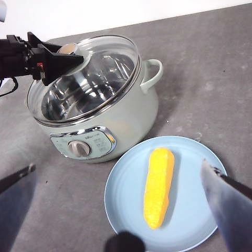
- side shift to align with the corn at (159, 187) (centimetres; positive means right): 5.9
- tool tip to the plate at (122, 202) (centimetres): 29.1
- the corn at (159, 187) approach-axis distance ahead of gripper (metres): 0.189
